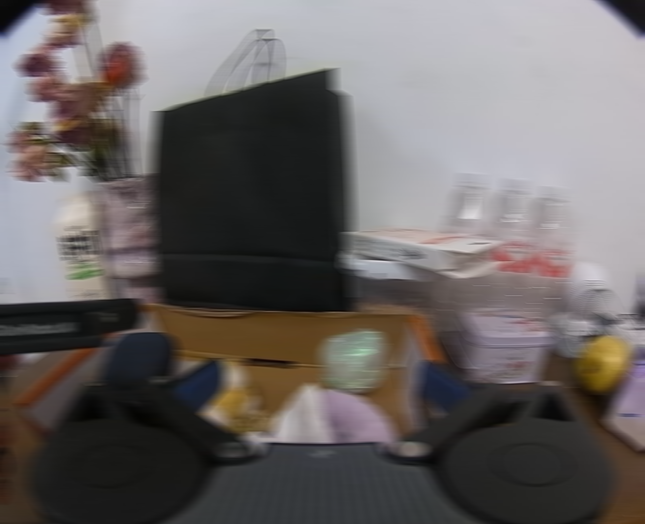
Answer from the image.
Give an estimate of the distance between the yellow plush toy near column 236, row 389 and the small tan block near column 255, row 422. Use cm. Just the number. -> 3.3
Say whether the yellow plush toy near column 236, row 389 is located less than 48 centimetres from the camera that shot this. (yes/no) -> Yes
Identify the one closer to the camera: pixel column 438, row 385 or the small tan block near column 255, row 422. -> pixel column 438, row 385
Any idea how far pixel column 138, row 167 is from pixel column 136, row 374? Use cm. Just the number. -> 43.1
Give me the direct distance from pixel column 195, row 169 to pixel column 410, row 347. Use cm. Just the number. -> 31.9
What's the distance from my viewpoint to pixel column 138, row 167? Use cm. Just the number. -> 44.8
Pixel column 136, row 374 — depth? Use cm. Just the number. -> 20.2
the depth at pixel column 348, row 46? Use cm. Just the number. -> 31.7
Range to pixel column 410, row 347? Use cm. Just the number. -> 29.5
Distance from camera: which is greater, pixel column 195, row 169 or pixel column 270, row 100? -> pixel column 195, row 169
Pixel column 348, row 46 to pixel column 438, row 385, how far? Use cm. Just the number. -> 43.4
